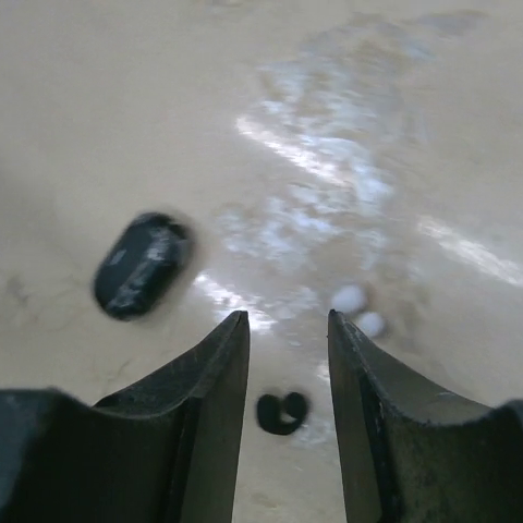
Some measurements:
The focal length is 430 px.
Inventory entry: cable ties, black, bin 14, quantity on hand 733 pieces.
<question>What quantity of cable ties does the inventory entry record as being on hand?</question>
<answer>733 pieces</answer>
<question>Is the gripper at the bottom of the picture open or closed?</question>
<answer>Open</answer>
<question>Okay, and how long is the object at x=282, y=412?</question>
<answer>1.1 inches</answer>
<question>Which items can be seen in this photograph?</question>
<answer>A rounded black object, a small dark curved object, two small white round objects and two gripper fingers.</answer>
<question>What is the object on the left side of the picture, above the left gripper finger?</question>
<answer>It is a glossy black object with a rounded, oblong shape, resembling a computer mouse.</answer>
